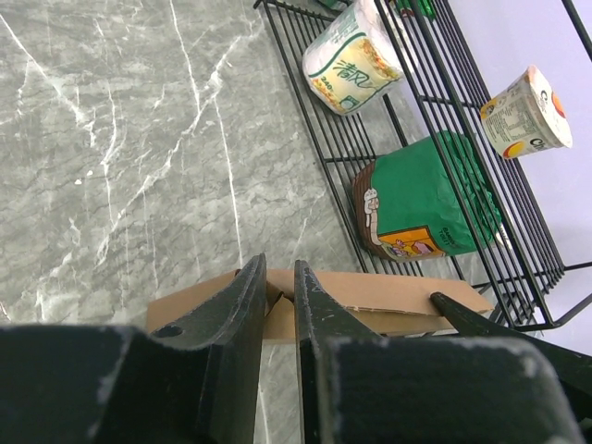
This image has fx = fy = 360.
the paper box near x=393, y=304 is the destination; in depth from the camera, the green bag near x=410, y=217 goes closer
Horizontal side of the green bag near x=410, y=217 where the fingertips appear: left
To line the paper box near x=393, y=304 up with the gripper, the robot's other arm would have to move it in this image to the left.
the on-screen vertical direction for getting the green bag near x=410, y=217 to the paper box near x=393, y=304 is down
